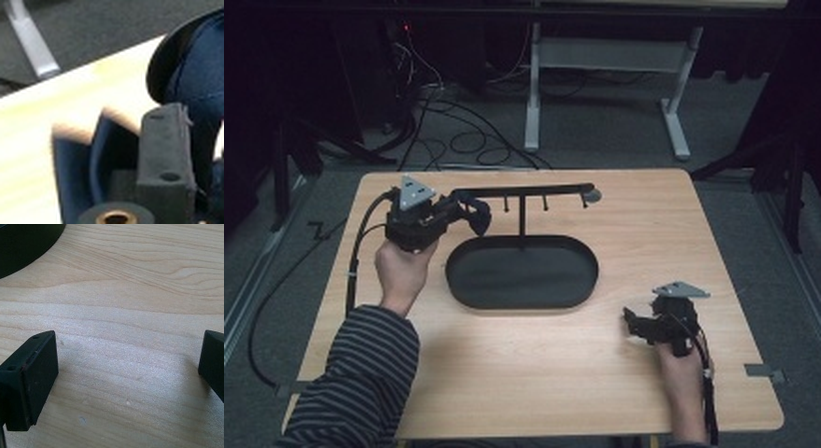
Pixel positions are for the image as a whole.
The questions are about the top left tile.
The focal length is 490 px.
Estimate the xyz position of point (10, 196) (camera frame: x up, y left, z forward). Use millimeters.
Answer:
(-57, 68, 337)

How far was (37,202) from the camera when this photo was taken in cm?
33.0

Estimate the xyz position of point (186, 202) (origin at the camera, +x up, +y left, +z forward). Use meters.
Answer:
(-0.014, -0.012, 0.075)

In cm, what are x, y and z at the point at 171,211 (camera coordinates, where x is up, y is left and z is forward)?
(-1.6, -0.9, 7.6)

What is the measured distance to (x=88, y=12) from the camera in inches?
65.56

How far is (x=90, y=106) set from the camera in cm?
39.2

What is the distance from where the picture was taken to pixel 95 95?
15.84 inches

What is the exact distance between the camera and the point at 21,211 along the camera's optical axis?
32.6 centimetres

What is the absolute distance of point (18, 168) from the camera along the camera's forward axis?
354 millimetres

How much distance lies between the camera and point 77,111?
0.390 metres

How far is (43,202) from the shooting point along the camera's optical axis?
33.0 centimetres

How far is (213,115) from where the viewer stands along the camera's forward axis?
10.2cm
